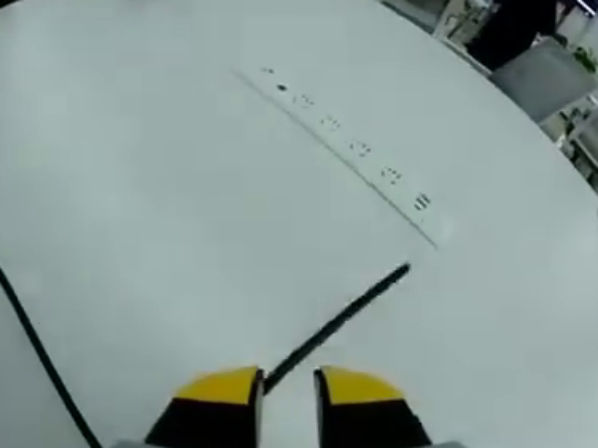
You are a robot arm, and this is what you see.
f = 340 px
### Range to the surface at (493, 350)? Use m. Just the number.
0.252

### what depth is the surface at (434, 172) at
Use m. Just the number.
0.359

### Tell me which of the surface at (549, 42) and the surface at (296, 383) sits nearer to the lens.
surface at (296, 383)

